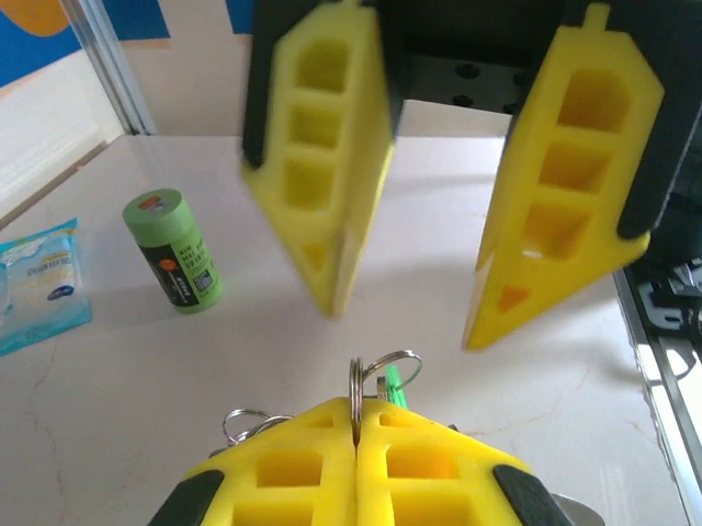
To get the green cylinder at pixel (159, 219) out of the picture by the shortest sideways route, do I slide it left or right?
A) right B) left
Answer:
B)
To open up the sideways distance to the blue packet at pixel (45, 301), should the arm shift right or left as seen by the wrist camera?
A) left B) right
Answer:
B)
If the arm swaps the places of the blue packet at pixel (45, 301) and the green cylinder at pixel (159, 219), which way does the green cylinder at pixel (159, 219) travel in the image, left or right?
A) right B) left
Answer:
B)
